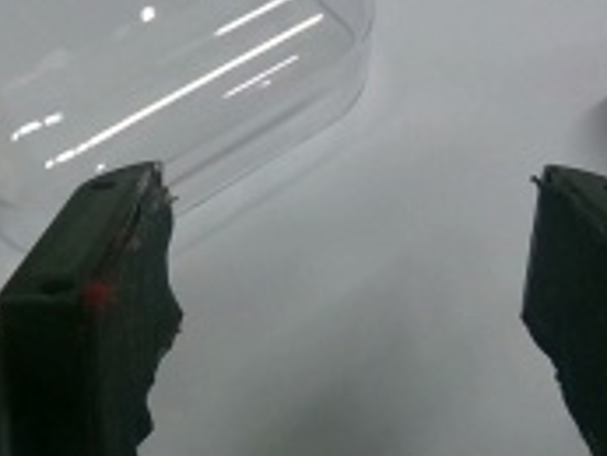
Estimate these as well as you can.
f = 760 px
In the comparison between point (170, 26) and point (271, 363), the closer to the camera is point (271, 363).
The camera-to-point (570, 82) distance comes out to 18.1 cm.
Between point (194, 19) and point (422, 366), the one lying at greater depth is point (194, 19).
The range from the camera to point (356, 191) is 16.5 cm.
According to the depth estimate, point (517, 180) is 16.8 cm from the camera.
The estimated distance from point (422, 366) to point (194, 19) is 10.2 cm.
